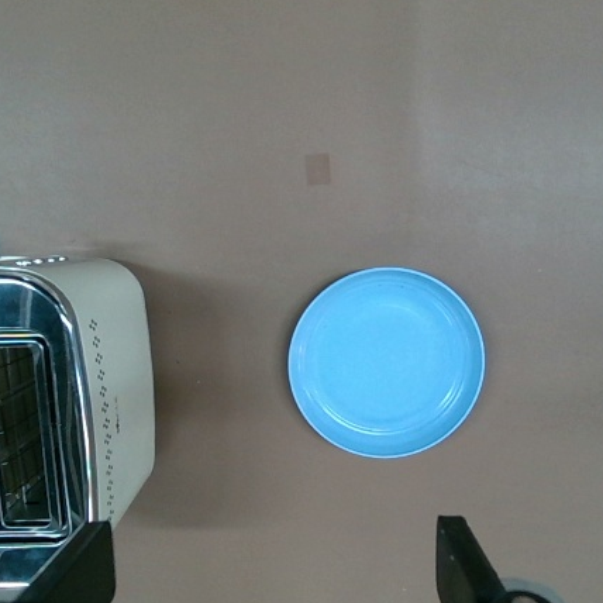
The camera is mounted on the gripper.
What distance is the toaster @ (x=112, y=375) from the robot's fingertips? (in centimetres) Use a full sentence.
Measured at the fingertips, my distance to the toaster @ (x=112, y=375) is 31.9 cm.

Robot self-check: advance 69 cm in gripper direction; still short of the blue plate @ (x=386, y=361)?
no

